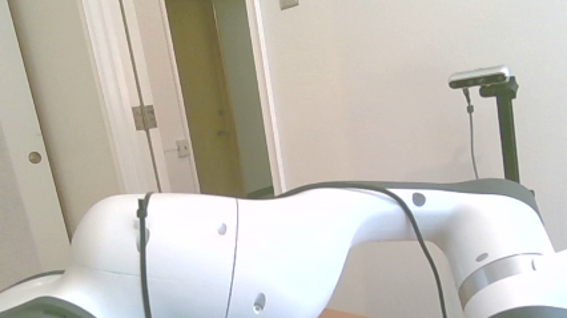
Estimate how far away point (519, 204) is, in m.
0.486
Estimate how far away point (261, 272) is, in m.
0.349
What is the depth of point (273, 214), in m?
0.374
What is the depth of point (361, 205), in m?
0.440
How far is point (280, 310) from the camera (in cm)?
35.8
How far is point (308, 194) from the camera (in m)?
0.421
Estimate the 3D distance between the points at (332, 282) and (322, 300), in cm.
1.4
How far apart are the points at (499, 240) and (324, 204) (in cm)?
16.3
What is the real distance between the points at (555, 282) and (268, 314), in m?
0.234
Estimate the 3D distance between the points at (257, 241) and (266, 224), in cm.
1.7
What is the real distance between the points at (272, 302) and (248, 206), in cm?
7.0
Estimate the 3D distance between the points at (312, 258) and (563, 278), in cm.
20.9
